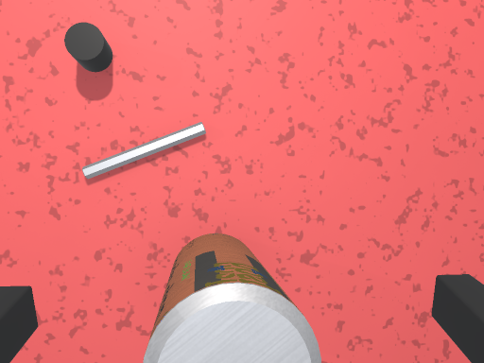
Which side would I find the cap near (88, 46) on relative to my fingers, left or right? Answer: The cap near (88, 46) lies to the gripper's left.
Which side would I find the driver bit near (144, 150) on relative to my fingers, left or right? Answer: The driver bit near (144, 150) lies to the gripper's left.
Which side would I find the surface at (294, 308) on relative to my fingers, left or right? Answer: The surface at (294, 308) lies to the gripper's right.
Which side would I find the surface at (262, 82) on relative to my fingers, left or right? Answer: The surface at (262, 82) lies to the gripper's right.
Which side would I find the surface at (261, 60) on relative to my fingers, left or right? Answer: The surface at (261, 60) lies to the gripper's right.
